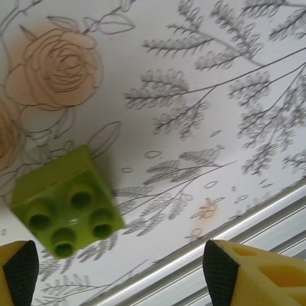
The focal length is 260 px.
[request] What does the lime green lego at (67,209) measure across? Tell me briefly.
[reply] About 3.3 cm.
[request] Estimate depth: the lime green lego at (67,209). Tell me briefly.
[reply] About 9.2 cm from the camera.
